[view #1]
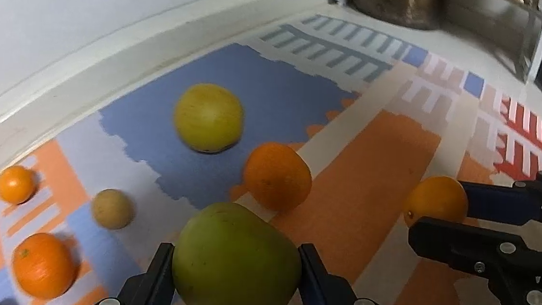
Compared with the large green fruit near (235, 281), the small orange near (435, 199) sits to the right in the photo.
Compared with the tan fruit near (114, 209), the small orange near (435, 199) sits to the right in the photo.
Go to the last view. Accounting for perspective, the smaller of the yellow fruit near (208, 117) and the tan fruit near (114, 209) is the tan fruit.
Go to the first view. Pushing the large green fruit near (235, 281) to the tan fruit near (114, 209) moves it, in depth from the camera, farther
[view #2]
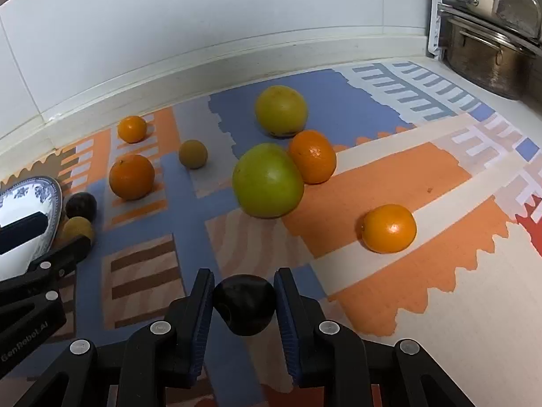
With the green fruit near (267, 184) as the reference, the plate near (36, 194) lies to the left in the picture.
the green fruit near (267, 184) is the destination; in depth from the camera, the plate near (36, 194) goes closer
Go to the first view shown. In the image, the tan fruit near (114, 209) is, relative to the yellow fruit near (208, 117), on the left.
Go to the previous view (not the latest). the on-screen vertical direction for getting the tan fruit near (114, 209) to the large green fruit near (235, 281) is down
